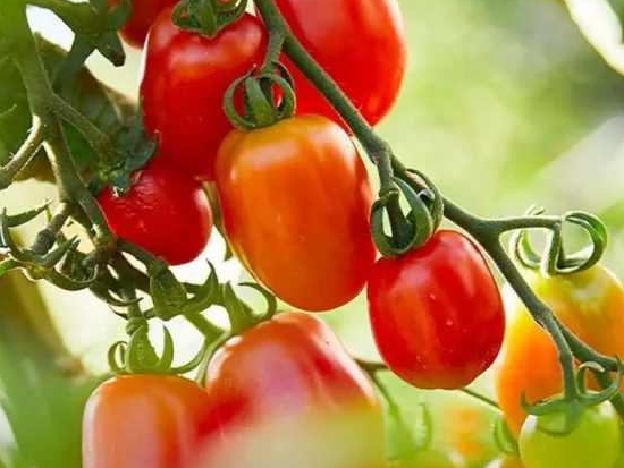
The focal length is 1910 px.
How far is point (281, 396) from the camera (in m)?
0.395
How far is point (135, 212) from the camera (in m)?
0.385
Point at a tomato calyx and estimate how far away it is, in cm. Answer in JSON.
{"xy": [401, 222], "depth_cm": 36.4}
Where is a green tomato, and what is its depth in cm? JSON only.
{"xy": [571, 450], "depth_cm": 37.7}
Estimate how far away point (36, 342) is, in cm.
51.7
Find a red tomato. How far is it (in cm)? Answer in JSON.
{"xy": [301, 414], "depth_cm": 39.7}
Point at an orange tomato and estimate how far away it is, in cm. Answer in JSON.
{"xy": [297, 210], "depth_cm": 35.8}
